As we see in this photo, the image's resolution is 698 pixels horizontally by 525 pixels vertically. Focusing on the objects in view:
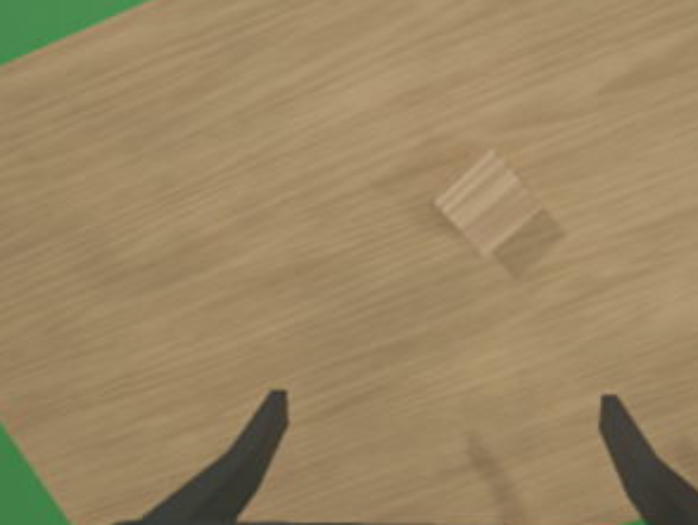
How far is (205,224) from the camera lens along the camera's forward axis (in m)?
0.28

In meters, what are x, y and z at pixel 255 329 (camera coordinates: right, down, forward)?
(-0.042, 0.031, 0.294)

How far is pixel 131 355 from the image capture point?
30.5 centimetres

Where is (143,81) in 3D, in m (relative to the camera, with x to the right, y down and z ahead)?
(-0.082, -0.074, 0.265)

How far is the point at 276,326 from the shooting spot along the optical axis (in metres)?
0.29

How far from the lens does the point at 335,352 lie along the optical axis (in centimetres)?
29.3

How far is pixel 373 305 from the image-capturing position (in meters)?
0.28

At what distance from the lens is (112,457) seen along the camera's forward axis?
0.32 m

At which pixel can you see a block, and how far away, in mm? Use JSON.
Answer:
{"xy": [485, 198], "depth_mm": 231}

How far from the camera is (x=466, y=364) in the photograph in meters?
0.29

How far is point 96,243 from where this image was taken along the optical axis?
29.0cm
